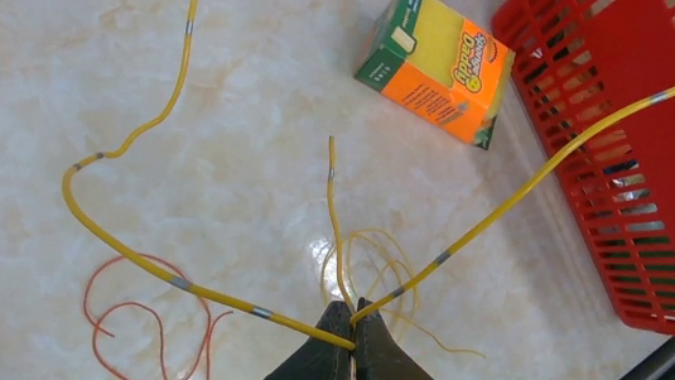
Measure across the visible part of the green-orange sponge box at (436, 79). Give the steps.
Physical span ≈ 9.3 cm
Edge pixels: (416, 113), (470, 22)
Apparent span = √((470 - 416)² + (113 - 22)²) = 106 px
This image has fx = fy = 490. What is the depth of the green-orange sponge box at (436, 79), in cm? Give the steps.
Distance = focal length · physical span / apparent span = 490 · 9.3 / 106 = 43.0 cm
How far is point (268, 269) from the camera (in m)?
0.426
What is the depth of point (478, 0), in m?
0.540
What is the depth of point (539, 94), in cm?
51.0
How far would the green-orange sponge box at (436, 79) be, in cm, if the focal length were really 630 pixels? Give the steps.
Distance = focal length · physical span / apparent span = 630 · 9.3 / 106 = 55.3 cm
